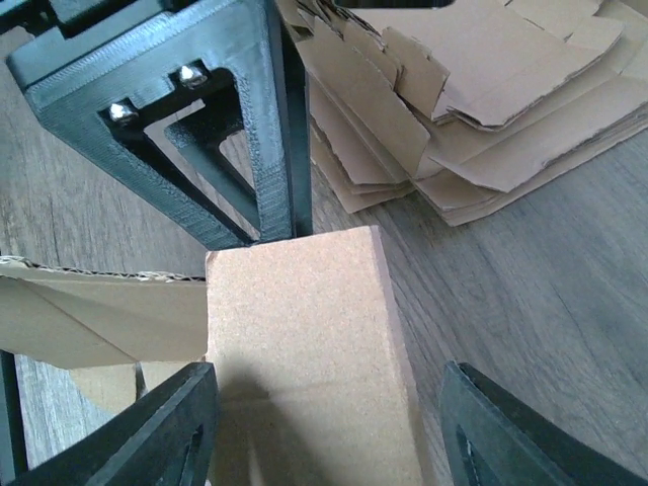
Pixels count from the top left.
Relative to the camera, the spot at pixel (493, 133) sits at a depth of 41.7 cm.
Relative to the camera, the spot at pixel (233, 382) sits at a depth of 10.0 cm.
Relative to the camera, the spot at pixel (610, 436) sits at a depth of 30.6 cm.
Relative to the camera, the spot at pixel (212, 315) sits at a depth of 10.6 cm.
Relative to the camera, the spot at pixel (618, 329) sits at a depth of 34.4 cm.
